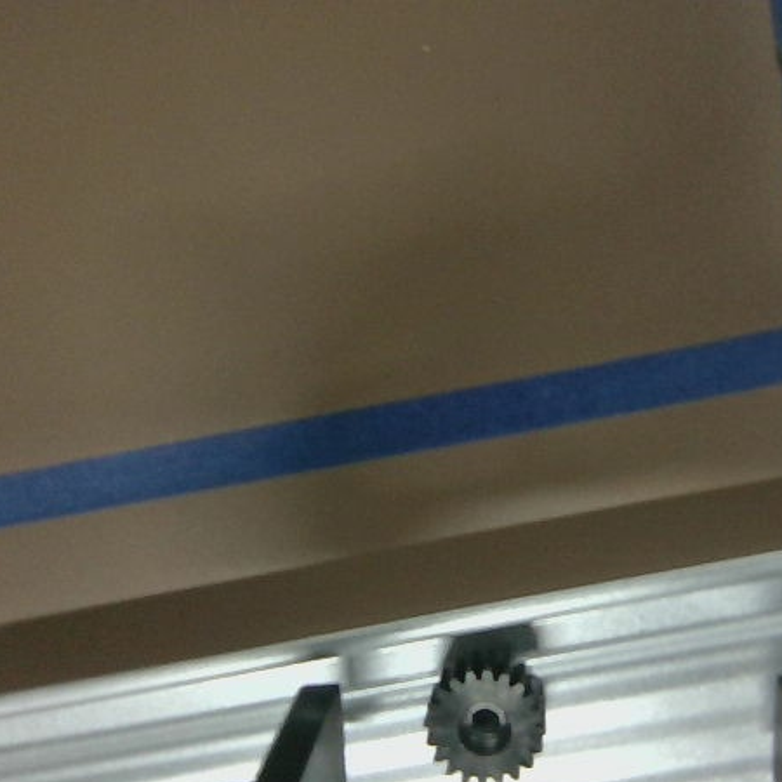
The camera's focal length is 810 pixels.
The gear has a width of 20 mm.
